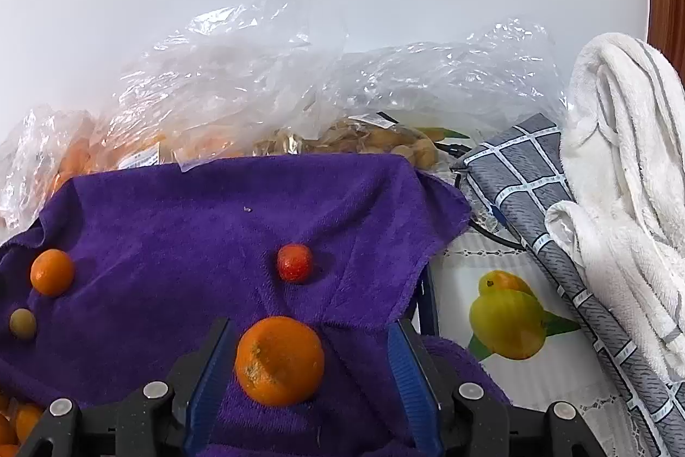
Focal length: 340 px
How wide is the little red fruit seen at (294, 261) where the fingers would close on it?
approx. 2.1 cm
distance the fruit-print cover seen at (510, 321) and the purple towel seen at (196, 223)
approx. 22.9 cm
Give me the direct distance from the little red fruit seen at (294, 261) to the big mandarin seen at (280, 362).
approx. 6.8 cm
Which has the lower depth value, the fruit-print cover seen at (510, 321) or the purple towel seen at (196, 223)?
the fruit-print cover
